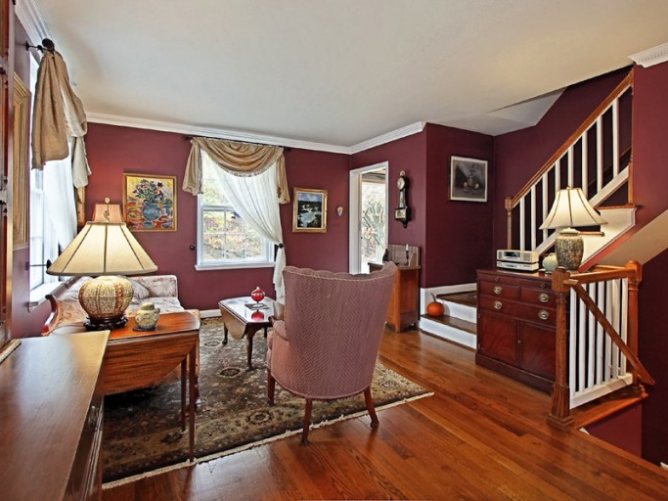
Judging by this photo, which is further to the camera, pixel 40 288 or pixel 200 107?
pixel 200 107

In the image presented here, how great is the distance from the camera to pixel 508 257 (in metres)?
3.08

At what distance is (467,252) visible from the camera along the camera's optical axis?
468cm

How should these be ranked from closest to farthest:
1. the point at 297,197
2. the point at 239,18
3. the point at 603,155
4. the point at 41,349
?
the point at 41,349
the point at 239,18
the point at 603,155
the point at 297,197

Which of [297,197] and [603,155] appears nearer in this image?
[603,155]

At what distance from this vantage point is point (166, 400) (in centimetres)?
246

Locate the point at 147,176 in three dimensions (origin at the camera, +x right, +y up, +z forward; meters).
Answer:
(-2.26, 0.89, 4.32)

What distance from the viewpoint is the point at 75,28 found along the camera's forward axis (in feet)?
7.64

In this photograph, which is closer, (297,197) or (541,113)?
(541,113)

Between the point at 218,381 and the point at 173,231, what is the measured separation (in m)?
2.40

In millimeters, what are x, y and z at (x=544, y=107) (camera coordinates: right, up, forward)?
(2513, 1713, 4307)

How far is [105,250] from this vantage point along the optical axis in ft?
5.74

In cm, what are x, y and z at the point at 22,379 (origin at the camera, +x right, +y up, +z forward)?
(-74, -31, 85)

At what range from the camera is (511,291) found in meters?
2.93

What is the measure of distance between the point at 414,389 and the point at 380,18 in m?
2.54

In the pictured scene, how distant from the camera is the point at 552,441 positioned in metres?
2.07

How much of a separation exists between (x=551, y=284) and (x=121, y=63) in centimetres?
368

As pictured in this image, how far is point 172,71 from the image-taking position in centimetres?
296

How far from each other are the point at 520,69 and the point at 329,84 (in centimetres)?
158

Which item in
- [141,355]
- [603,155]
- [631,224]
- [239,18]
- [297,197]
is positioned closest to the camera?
[141,355]

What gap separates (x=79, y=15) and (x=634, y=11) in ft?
10.9

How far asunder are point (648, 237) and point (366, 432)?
8.31 feet

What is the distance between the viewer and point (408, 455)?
1.93 m
